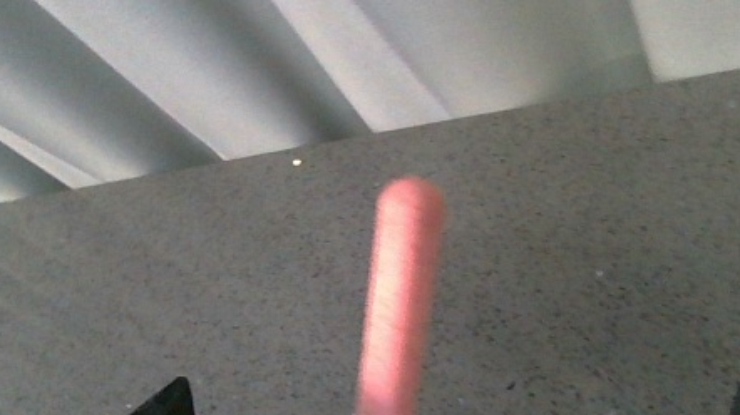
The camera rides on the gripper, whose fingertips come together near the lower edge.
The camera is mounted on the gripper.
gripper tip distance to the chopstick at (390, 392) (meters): 0.008
